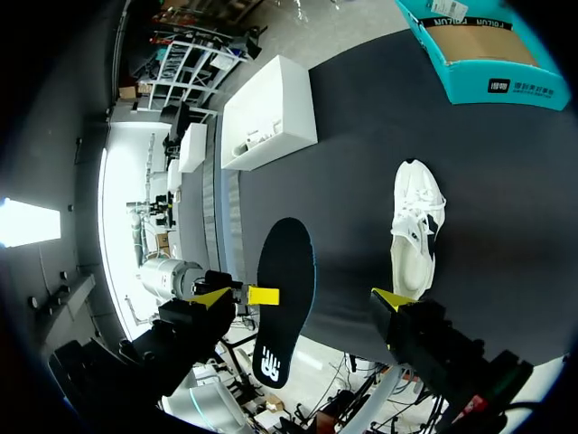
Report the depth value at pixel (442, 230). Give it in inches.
About 12.8 inches
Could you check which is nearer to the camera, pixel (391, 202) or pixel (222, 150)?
Pixel (391, 202)
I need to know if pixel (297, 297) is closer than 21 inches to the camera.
Yes
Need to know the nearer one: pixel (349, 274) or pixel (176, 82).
Pixel (349, 274)
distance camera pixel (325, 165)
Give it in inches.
About 20.5 inches
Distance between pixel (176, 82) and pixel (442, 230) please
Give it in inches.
About 170.7 inches
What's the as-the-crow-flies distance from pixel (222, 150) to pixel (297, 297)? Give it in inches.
About 26.2 inches
